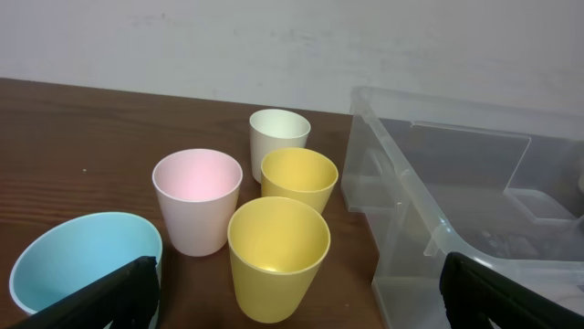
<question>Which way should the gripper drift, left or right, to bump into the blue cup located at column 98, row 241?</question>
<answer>Left.</answer>
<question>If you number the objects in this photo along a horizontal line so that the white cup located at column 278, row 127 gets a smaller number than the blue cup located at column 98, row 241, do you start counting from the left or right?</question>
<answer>Right.</answer>
